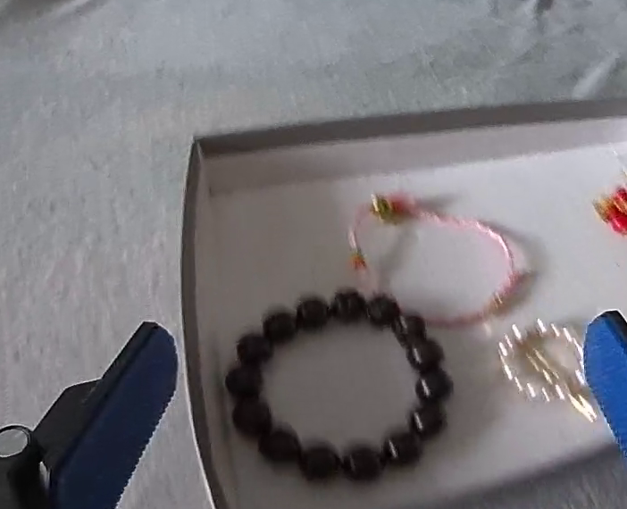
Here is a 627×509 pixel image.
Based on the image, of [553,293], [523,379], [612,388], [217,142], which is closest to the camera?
[612,388]

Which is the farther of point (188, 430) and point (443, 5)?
point (443, 5)

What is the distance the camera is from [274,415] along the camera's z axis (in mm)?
199

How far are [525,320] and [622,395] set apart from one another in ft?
0.467

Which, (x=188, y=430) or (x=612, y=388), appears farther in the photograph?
(x=188, y=430)

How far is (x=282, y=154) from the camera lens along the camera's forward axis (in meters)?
0.276

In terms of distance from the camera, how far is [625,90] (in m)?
0.379

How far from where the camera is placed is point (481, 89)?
1.215ft

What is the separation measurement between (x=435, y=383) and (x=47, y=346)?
0.527 feet

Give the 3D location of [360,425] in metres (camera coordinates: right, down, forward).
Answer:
(0.016, 0.064, 0.196)

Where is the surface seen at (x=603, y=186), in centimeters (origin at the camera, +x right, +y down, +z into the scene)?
(16.8, -3.6, 28.6)

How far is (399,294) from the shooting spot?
240 mm

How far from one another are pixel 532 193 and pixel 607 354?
0.665 ft

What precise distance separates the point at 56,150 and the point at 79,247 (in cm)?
8.9

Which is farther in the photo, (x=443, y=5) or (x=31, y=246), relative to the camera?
(x=443, y=5)

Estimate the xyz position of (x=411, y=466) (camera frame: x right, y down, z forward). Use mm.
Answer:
(33, 76, 184)

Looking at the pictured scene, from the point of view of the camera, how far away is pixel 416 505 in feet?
0.571

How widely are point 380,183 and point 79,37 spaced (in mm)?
302

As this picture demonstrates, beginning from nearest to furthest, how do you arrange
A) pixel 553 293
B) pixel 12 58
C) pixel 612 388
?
pixel 612 388
pixel 553 293
pixel 12 58

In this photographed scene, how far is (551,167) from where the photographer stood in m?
0.297

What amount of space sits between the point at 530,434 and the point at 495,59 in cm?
31.5

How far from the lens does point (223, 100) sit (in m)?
0.353

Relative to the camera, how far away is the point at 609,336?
98mm
